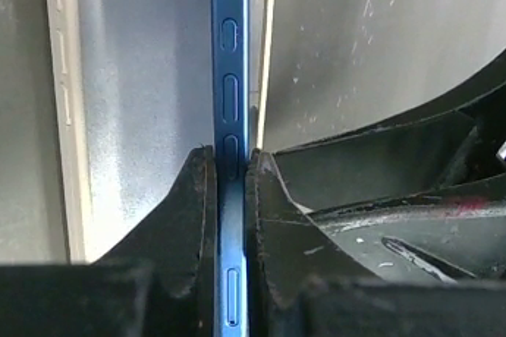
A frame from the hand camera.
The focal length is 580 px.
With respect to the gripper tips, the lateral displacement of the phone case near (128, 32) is three centimetres left.
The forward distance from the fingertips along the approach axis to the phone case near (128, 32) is four centimetres.
